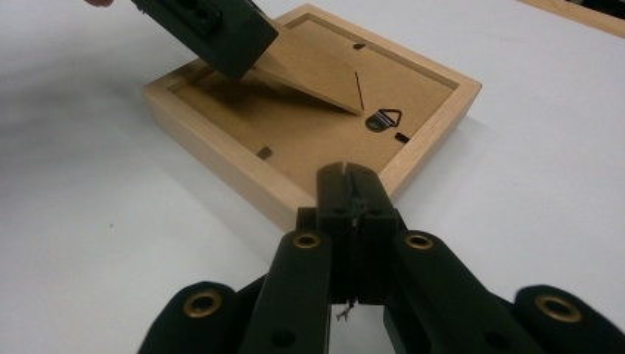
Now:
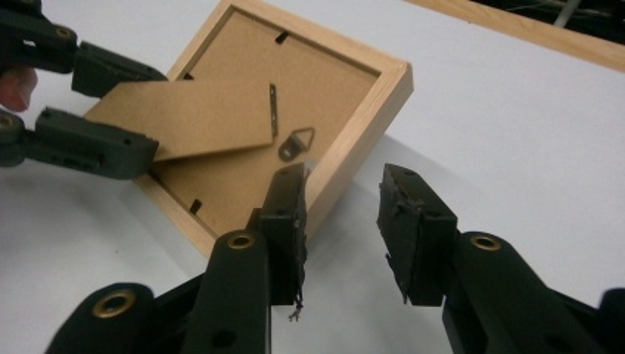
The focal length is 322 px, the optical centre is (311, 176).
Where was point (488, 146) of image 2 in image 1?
[540, 125]
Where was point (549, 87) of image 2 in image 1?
[598, 67]
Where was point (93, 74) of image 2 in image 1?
moved
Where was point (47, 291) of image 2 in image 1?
[25, 270]
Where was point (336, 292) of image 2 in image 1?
hidden
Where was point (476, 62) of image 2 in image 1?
[517, 37]
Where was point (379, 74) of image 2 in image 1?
moved
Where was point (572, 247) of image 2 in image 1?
out of view
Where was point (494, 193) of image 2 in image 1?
[553, 176]
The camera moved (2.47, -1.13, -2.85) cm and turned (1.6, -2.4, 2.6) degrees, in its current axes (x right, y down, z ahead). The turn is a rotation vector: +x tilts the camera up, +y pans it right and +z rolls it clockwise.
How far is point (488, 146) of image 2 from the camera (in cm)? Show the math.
Match in image 1: (540, 125)
Lens distortion: small
Without the rotation = (540, 125) rotated by (-1.6, 2.4, -2.6) degrees = (557, 122)
Shift in x = 557 - 488 = 69 px
Pixels from centre = 557 - 311 = 246 px
Depth = (focal length * move right - pixels from centre * move ahead) / shift = (322 * 2.47 - 246 * (-2.85)) / 69 = (795.34 - (-701.1)) / 69 = 1496.44 / 69 = 21.7 cm
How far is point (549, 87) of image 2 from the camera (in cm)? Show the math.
Match in image 1: (598, 67)
Lens distortion: small
Without the rotation = (598, 67) rotated by (-1.6, 2.4, -2.6) degrees = (615, 59)
Shift in x = 615 - 549 = 66 px
Pixels from centre = 615 - 311 = 304 px
Depth = (focal length * move right - pixels from centre * move ahead) / shift = (322 * 2.47 - 304 * (-2.85)) / 66 = (795.34 - (-866.4)) / 66 = 1661.74 / 66 = 25.2 cm
